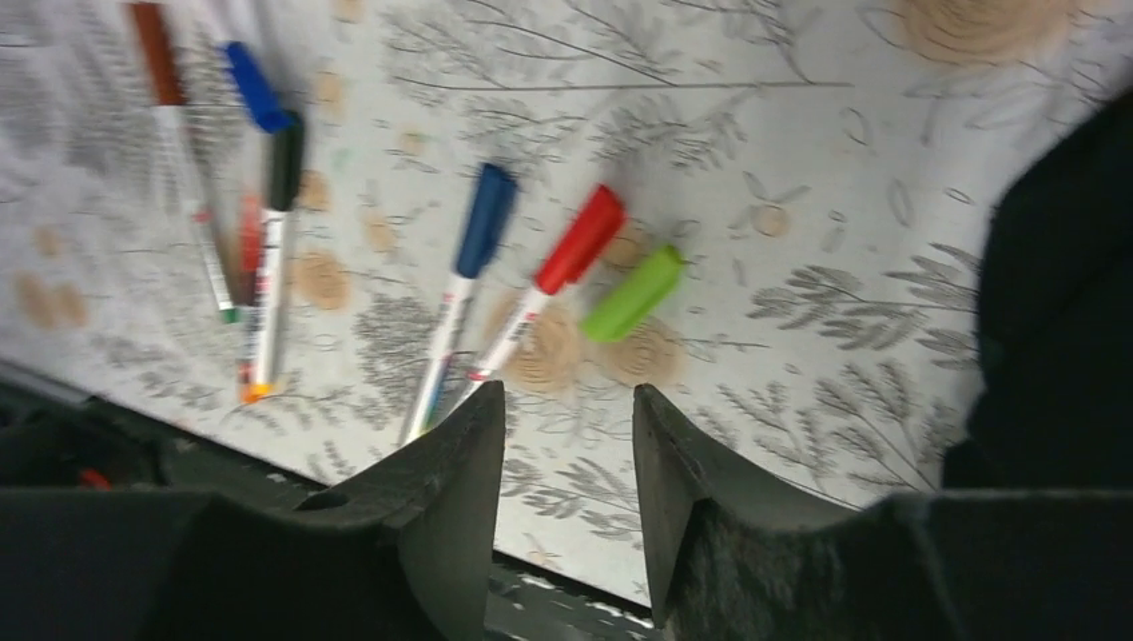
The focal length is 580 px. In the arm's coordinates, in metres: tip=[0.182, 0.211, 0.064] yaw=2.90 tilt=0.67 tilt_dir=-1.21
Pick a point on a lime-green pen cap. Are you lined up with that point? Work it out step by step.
Lime-green pen cap: pixel (627, 306)
Going straight down, the gripper lands at: (636, 328)
Gap right in the picture ≈ -0.002 m
Gap up in the picture ≈ 0.008 m
Picture right, in the arm's axes = (cos(yaw), sin(yaw)) = (cos(2.90), sin(2.90)) = (-0.971, 0.239)
Picture up, in the arm's axes = (-sin(yaw), cos(yaw)) = (-0.239, -0.971)
Move = gap right × picture right + gap up × picture up = -0.002 × (-0.971, 0.239) + 0.008 × (-0.239, -0.971) = (0.000, -0.008) m
New position = tip + move = (0.182, 0.211) + (0.000, -0.008) = (0.182, 0.203) m
Length of the move = √(0.000² + (-0.008)²) = 0.008 m
Lined up (within 0.02 m)? 0.008 < 0.02, so yes
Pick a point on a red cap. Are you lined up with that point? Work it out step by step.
Red cap: pixel (600, 221)
Going straight down, the gripper lands at: (636, 328)
Gap right in the picture ≈ -0.012 m
Gap up in the picture ≈ 0.036 m
Picture right, in the arm's axes = (cos(yaw), sin(yaw)) = (cos(2.90), sin(2.90)) = (-0.971, 0.239)
Picture up, in the arm's axes = (-sin(yaw), cos(yaw)) = (-0.239, -0.971)
Move = gap right × picture right + gap up × picture up = -0.012 × (-0.971, 0.239) + 0.036 × (-0.239, -0.971) = (0.003, -0.038) m
New position = tip + move = (0.182, 0.211) + (0.003, -0.038) = (0.185, 0.173) m
Length of the move = √(0.003² + (-0.038)²) = 0.038 m
Lined up (within 0.02 m)? 0.038 ≥ 0.02, so no
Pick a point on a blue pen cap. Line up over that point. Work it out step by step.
Blue pen cap: pixel (493, 199)
Going straight down, the gripper lands at: (636, 328)
Gap right in the picture ≈ -0.051 m
Gap up in the picture ≈ 0.041 m
Picture right, in the arm's axes = (cos(yaw), sin(yaw)) = (cos(2.90), sin(2.90)) = (-0.971, 0.239)
Picture up, in the arm's axes = (-sin(yaw), cos(yaw)) = (-0.239, -0.971)
Move = gap right × picture right + gap up × picture up = -0.051 × (-0.971, 0.239) + 0.041 × (-0.239, -0.971) = (0.040, -0.052) m
New position = tip + move = (0.182, 0.211) + (0.040, -0.052) = (0.222, 0.159) m
Length of the move = √(0.040² + (-0.052)²) = 0.066 m
Lined up before moving (within 0.02 m)? 0.066 ≥ 0.02, so no
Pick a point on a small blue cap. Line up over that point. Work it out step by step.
Small blue cap: pixel (261, 103)
Going straight down, the gripper lands at: (636, 328)
Gap right in the picture ≈ -0.140 m
Gap up in the picture ≈ 0.073 m
Picture right, in the arm's axes = (cos(yaw), sin(yaw)) = (cos(2.90), sin(2.90)) = (-0.971, 0.239)
Picture up, in the arm's axes = (-sin(yaw), cos(yaw)) = (-0.239, -0.971)
Move = gap right × picture right + gap up × picture up = -0.140 × (-0.971, 0.239) + 0.073 × (-0.239, -0.971) = (0.118, -0.104) m
New position = tip + move = (0.182, 0.211) + (0.118, -0.104) = (0.300, 0.107) m
Length of the move = √(0.118² + (-0.104)²) = 0.157 m
Lined up before moving (within 0.02 m)? 0.157 ≥ 0.02, so no
